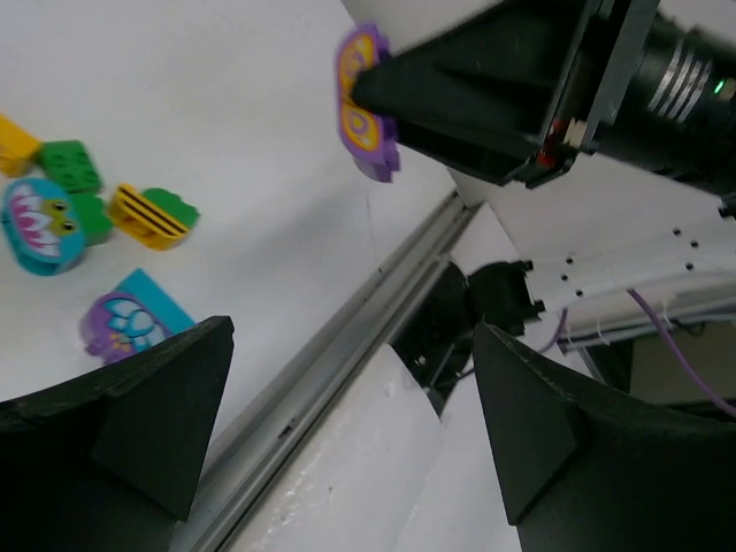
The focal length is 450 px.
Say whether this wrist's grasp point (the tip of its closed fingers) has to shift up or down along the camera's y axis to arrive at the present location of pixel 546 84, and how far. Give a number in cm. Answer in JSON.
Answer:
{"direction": "up", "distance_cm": 9.5}

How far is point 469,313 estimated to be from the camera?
0.549 m

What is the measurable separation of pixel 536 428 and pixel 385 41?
0.177m

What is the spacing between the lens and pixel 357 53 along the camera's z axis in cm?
20.0

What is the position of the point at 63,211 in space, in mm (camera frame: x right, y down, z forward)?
(-213, -49, 314)

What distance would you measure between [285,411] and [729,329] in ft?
12.780

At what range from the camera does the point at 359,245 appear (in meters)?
0.557

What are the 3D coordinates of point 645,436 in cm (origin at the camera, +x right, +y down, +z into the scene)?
(3.5, 2.0, 5.7)

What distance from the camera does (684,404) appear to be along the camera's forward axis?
3034 mm

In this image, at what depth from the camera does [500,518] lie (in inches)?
23.06

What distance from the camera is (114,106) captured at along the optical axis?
39.5cm

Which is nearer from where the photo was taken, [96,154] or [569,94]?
[569,94]

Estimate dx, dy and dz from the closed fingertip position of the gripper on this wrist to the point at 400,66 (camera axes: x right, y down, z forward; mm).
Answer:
(20, -108, 43)

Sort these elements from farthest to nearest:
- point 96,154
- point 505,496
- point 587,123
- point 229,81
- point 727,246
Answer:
point 229,81 > point 727,246 > point 96,154 > point 587,123 > point 505,496

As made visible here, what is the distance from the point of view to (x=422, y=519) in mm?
494

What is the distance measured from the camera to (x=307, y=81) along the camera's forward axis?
23.01 inches

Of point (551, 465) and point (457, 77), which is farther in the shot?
point (457, 77)

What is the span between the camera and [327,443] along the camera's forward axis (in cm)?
43.3

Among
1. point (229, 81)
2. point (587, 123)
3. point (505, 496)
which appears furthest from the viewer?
point (229, 81)

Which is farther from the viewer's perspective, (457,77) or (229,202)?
(229,202)

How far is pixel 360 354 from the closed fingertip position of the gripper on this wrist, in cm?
36.6

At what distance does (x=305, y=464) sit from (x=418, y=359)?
7.75 inches

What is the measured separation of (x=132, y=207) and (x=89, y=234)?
0.040 m

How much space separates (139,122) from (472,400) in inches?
20.20

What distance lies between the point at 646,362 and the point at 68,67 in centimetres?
402.3

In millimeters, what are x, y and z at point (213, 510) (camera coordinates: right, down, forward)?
(-123, 183, 357)

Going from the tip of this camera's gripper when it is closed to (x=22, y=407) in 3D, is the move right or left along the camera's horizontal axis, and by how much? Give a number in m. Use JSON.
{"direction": "left", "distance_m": 0.051}
